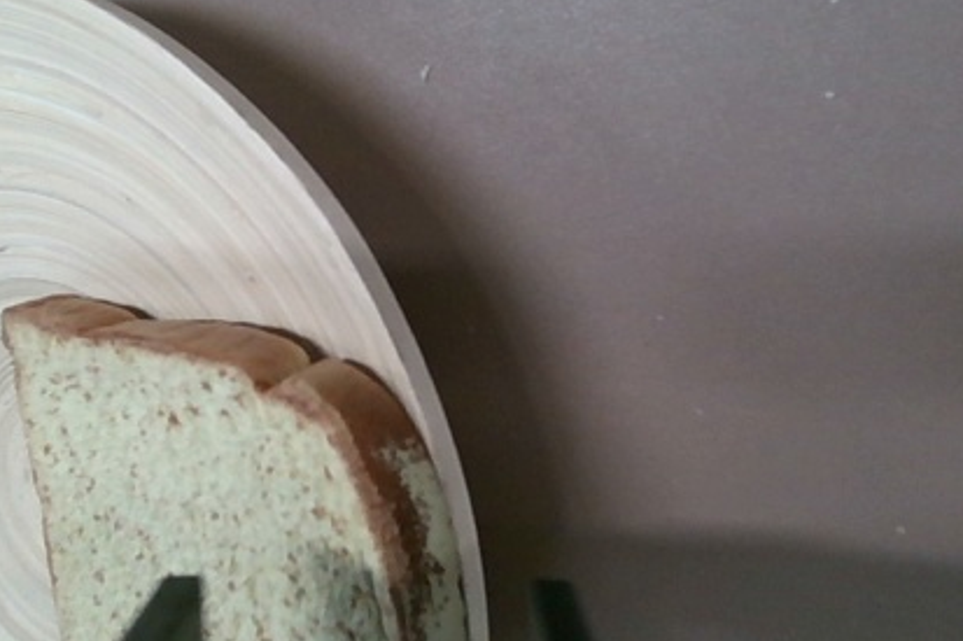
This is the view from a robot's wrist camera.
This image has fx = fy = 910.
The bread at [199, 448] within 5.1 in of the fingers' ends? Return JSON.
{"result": true}
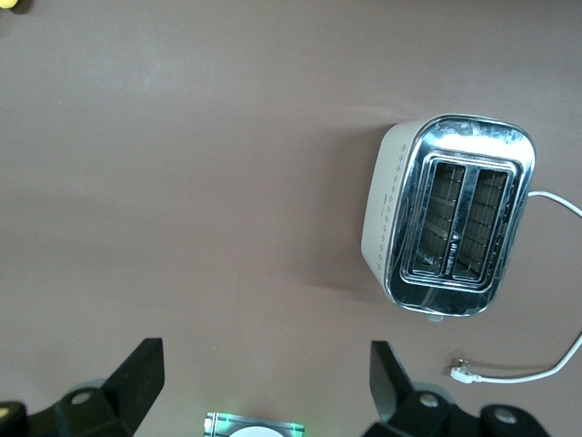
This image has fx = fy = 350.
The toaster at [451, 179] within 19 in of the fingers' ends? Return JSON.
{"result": true}
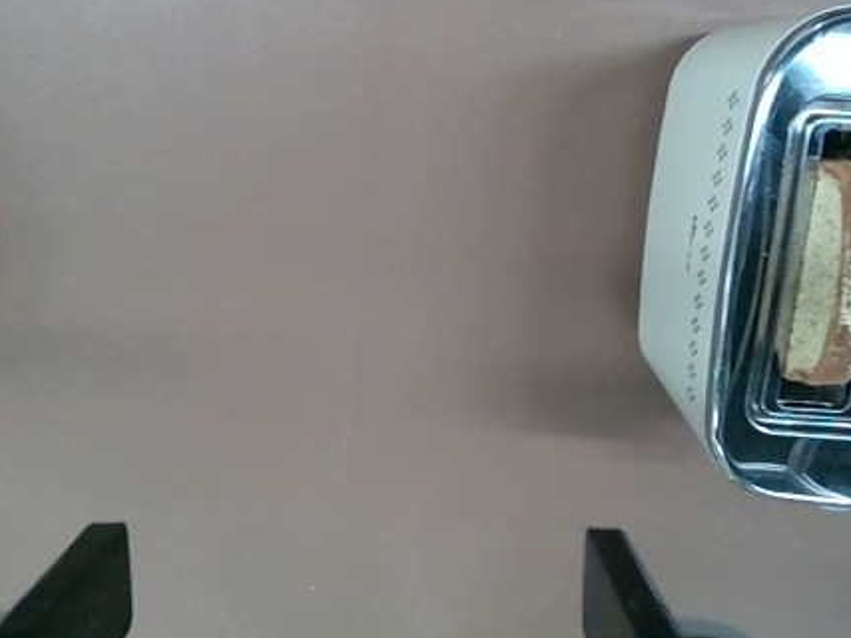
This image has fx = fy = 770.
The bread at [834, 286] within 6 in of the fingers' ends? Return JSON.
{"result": false}
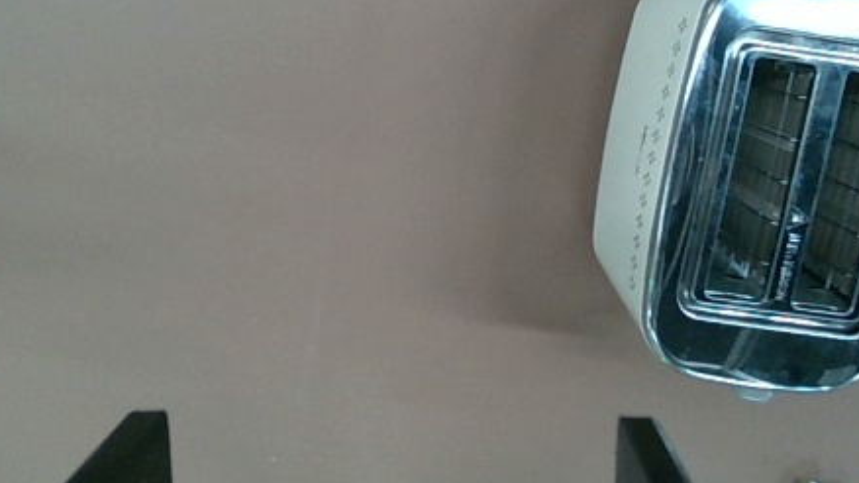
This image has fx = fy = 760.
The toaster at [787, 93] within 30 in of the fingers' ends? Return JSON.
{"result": true}
